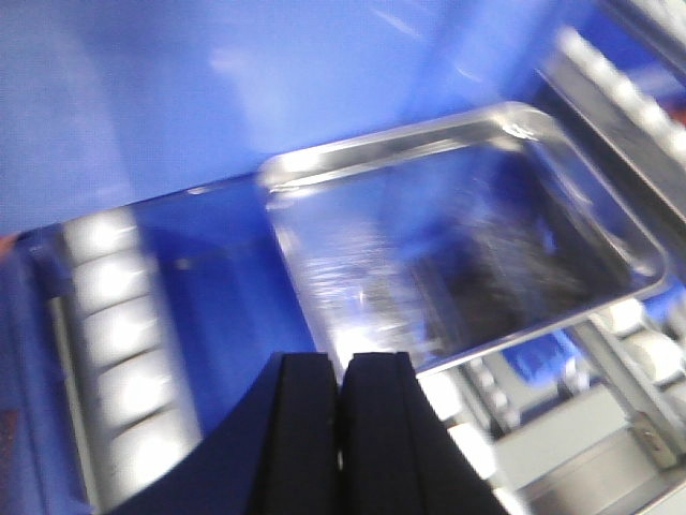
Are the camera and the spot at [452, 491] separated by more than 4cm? yes
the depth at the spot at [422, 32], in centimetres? 33.7cm
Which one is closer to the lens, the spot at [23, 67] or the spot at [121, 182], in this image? the spot at [23, 67]
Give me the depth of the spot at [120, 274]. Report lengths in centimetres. 33.0cm
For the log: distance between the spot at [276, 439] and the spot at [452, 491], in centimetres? 3.0cm
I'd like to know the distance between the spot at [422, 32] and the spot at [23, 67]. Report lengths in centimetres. 22.6cm
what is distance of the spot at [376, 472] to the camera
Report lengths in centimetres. 8.1cm
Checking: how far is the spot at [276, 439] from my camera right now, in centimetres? 9.0cm
